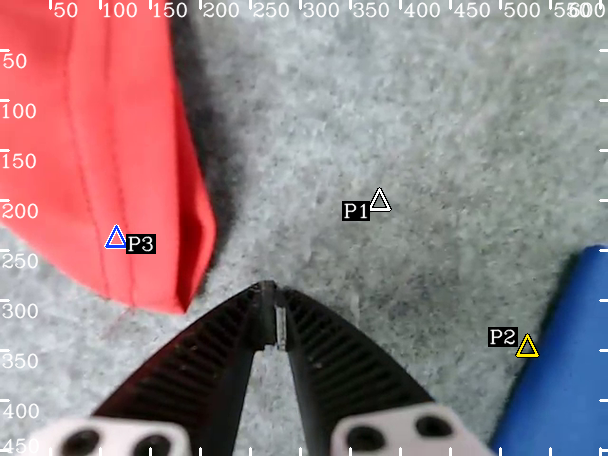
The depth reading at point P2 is 12.7 centimeters.
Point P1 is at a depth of 11.4 centimeters.
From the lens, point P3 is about 9.2 centimeters away.
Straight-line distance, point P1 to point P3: 6.5 centimeters.
